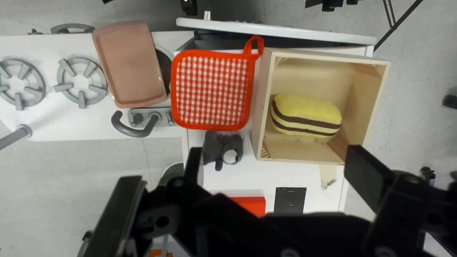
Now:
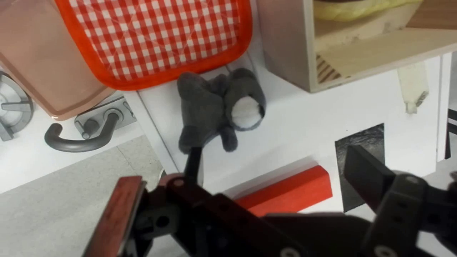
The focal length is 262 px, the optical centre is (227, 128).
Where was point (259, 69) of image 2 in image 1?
[246, 138]
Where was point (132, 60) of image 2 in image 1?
[190, 116]
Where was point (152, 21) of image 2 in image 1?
[205, 103]
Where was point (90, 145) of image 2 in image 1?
[136, 133]
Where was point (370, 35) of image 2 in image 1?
[306, 141]
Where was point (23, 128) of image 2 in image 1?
[94, 104]
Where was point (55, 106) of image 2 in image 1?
[120, 97]
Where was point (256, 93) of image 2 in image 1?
[238, 149]
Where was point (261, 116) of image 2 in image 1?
[235, 161]
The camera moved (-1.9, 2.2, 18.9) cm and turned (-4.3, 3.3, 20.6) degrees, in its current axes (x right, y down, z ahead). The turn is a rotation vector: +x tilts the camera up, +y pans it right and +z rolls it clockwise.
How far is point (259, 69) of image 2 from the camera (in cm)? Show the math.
In image 1: (246, 138)
Lens distortion: small
With the camera's turn undone = (246, 138) rotated by (4.3, -3.3, -20.6) degrees = (230, 114)
Disparity in y = 114 - 69 = 45 px
Pixels from centre = 114 - 128 = -14 px
Depth = (focal length · move down - pixels from centre · move ahead) / disparity = (262 · 2.2 - (-14) · 18.9) / 45 = (576.4 - (-264.6)) / 45 = 841 / 45 = 18.7 cm
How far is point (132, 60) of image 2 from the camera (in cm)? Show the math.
In image 1: (190, 116)
Lens distortion: small
With the camera's turn undone = (190, 116) rotated by (4.3, -3.3, -20.6) degrees = (169, 113)
Disparity in y = 113 - 60 = 53 px
Pixels from centre = 113 - 128 = -15 px
Depth = (focal length · move down - pixels from centre · move ahead) / disparity = (262 · 2.2 - (-15) · 18.9) / 53 = (576.4 - (-283.5)) / 53 = 859.9 / 53 = 16.2 cm
